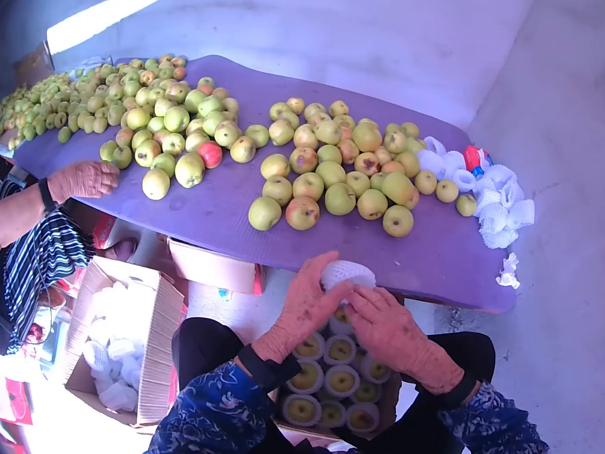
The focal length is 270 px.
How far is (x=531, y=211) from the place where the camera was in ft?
1.529

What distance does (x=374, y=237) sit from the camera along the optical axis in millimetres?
533

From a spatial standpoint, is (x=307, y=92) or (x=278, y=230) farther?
(x=307, y=92)

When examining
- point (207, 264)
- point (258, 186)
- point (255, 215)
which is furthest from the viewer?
point (207, 264)

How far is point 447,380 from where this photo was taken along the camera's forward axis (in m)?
0.258

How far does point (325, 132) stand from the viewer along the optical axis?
0.604m

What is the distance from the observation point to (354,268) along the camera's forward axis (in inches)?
14.96

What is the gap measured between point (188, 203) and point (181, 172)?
0.070 metres

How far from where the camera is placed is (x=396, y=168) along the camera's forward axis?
60.6 centimetres

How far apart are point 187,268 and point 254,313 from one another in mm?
281

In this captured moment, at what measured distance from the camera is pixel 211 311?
2.658ft

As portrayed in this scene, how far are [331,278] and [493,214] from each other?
48.9 cm

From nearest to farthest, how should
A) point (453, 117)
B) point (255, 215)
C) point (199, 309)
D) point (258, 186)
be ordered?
point (255, 215) → point (258, 186) → point (199, 309) → point (453, 117)

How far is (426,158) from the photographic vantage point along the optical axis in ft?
2.106

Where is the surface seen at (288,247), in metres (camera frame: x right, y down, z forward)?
(-0.026, 0.037, 0.498)

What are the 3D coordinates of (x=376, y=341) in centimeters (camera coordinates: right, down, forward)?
(8.8, 14.4, 30.1)

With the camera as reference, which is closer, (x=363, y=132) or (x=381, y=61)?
(x=363, y=132)

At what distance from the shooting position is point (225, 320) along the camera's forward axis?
812 mm

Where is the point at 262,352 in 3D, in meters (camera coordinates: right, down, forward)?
(-0.053, 0.152, 0.298)

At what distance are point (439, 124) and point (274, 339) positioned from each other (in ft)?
3.257

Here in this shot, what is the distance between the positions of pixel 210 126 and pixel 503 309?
82.8 cm

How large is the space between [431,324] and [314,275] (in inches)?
29.91

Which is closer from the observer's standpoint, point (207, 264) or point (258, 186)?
point (258, 186)
